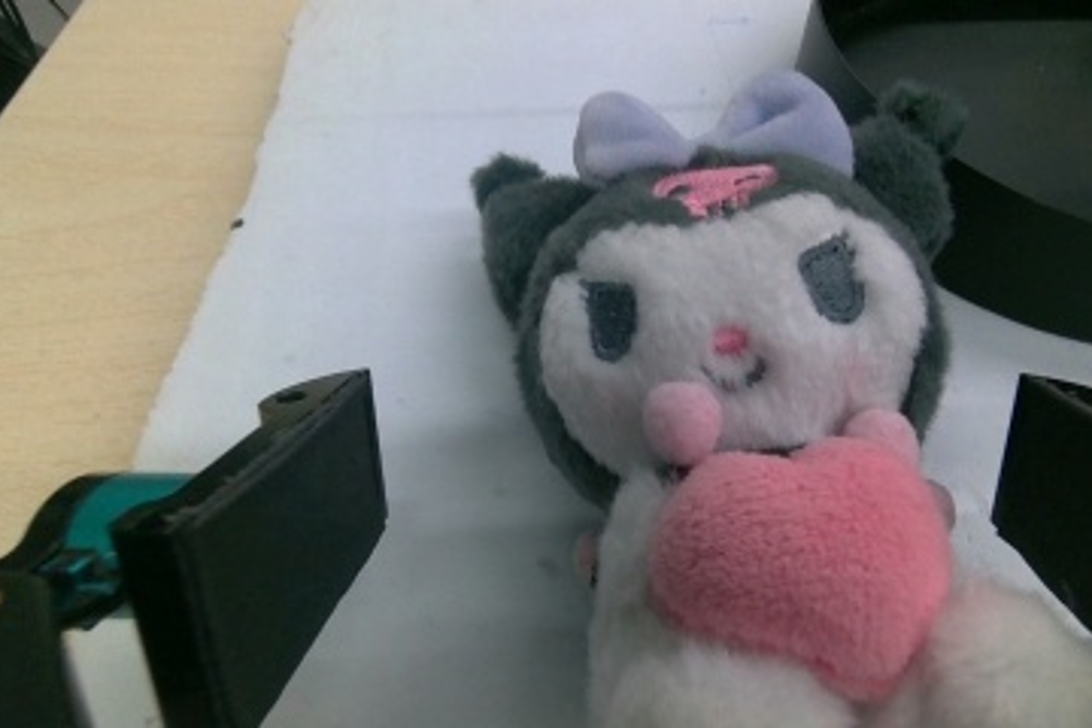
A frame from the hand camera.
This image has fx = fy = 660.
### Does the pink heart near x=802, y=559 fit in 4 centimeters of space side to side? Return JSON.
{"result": true}

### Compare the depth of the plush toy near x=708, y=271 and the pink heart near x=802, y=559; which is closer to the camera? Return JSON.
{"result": "pink heart"}

